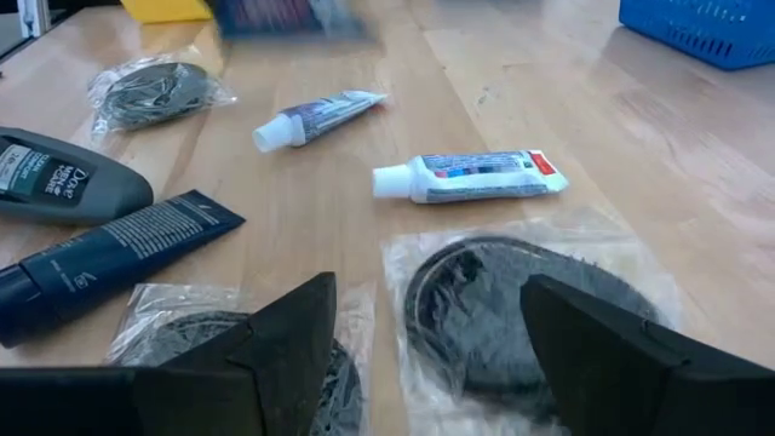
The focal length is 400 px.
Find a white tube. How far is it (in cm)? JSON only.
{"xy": [440, 179], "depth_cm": 19.9}
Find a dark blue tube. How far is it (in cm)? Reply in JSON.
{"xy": [68, 277], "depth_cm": 15.7}
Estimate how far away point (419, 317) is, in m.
0.159
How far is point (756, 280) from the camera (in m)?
0.167
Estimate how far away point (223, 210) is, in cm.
20.8
